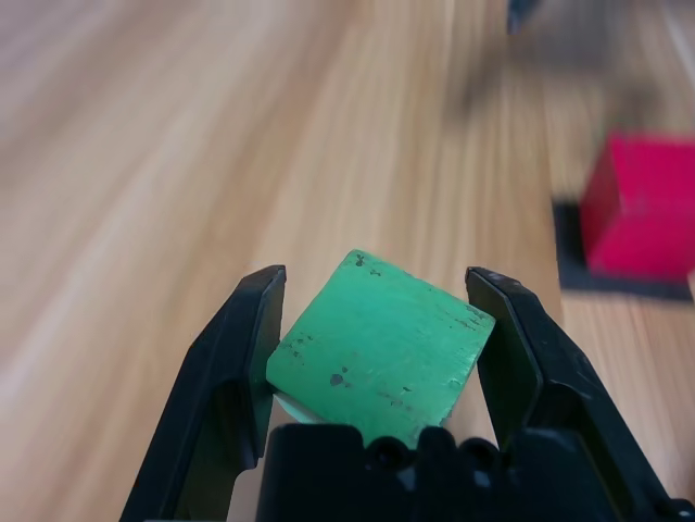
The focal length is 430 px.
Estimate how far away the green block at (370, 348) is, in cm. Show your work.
True size ≈ 3.7 cm
Edge pixels: (304, 311), (457, 396)
Size in pixels = √((457 − 304)² + (396 − 311)²) = 175 px
Depth = focal length × true size / size in pixels = 430 × 3.7 / 175 = 9.1 cm
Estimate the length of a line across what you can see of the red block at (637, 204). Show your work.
True size ≈ 5.6 cm
Edge pixels: (637, 137), (637, 276)
Size in pixels = 276 − 137 = 139 px
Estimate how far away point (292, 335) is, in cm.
9.4
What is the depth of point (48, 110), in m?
0.307
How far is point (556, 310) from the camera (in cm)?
17.1
